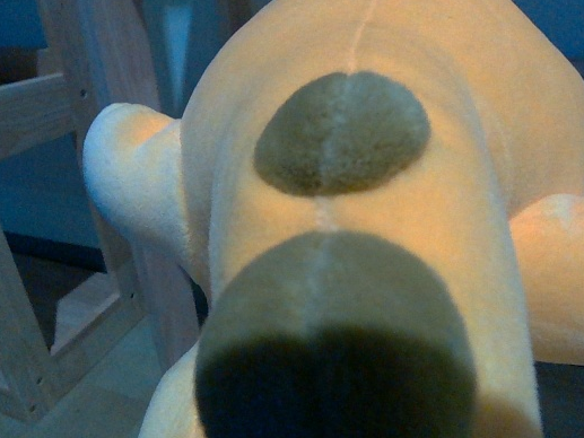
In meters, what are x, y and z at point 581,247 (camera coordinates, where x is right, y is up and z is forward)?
(0.061, -0.006, 0.093)

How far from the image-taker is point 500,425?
0.183 ft

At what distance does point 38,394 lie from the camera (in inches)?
27.58

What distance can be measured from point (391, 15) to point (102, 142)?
0.087 meters

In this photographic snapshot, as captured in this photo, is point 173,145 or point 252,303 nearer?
point 252,303

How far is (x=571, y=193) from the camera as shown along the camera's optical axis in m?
0.109

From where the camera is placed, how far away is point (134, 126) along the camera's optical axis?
13.4 centimetres

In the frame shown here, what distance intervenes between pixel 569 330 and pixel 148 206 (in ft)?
0.339

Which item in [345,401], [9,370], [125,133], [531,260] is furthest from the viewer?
[9,370]

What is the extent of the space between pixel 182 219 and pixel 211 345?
0.187ft

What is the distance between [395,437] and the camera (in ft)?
0.177

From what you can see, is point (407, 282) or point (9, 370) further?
point (9, 370)

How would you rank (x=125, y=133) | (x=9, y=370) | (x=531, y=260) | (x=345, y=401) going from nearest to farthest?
(x=345, y=401) → (x=531, y=260) → (x=125, y=133) → (x=9, y=370)

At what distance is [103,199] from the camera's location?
127mm

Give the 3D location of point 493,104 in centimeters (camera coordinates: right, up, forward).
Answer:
(4.4, 2.5, 9.6)

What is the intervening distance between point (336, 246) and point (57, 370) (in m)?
0.783

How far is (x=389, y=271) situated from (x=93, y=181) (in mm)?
100

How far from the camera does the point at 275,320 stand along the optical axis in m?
0.058

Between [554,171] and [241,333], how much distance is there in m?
0.091

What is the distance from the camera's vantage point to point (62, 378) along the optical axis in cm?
72.3

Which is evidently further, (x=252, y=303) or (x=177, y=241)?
(x=177, y=241)

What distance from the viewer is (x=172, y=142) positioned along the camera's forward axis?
11.8 cm

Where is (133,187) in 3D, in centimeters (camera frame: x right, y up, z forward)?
(-4.2, 0.8, 12.1)
